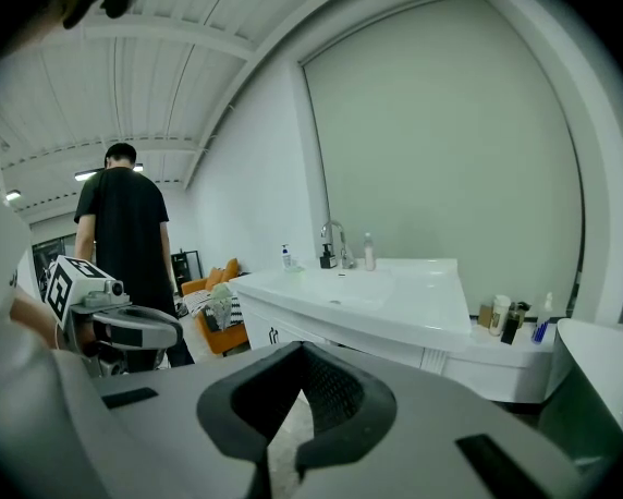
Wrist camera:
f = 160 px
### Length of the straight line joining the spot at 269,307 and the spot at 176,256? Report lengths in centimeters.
Estimated: 411cm.

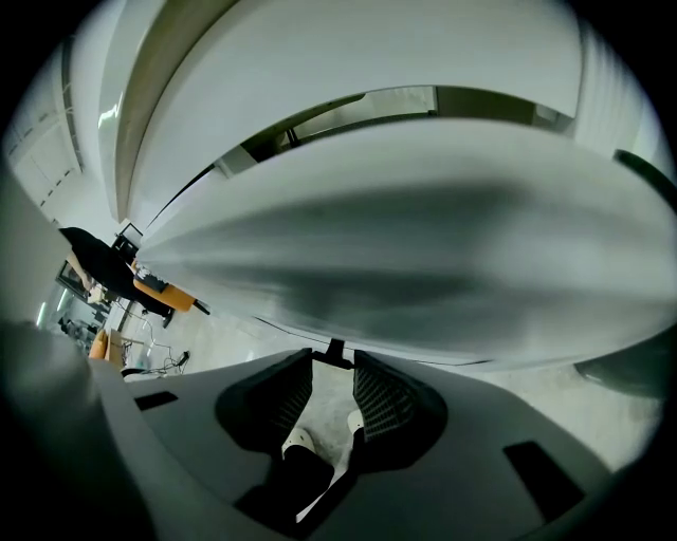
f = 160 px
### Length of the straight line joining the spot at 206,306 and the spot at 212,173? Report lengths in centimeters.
Estimated: 129cm.

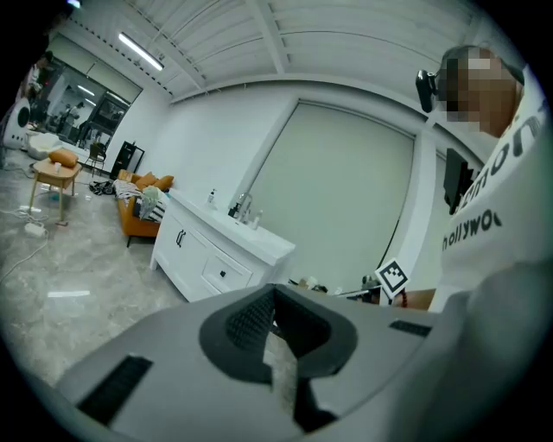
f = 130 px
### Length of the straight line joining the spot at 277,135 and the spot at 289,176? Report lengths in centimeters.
Estimated: 61cm.

